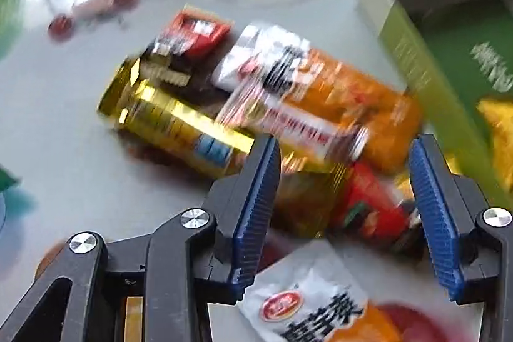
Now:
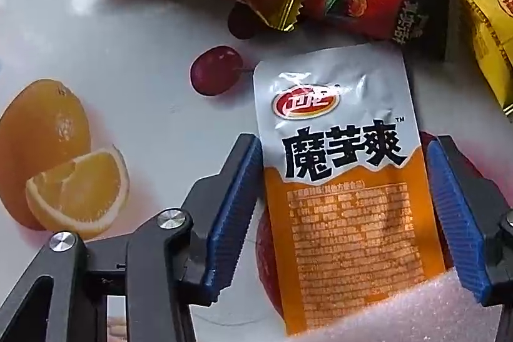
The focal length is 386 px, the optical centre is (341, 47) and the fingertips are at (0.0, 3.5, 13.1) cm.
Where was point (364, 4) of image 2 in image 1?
[373, 228]
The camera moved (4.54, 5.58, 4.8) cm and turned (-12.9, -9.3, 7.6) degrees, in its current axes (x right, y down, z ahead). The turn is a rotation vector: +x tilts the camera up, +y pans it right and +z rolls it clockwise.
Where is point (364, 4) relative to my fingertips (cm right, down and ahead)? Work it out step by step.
In image 1: (373, 228)
Lens distortion: too large to triangulate
Depth ≈ 13.0 cm
Right of the camera = (x - centre x) * depth / focal length = (364 - 341) * 13.0 / 386 = 0.8 cm
Down from the camera = (y - centre y) * depth / focal length = (4 - 47) * 13.0 / 386 = -1.4 cm
Offset = (right, down, depth) - fingertips = (0.8, -1.4, 13.0) - (0.0, 3.5, 13.1) = (0.8, -4.9, -0.1) cm
Between the fingers? no
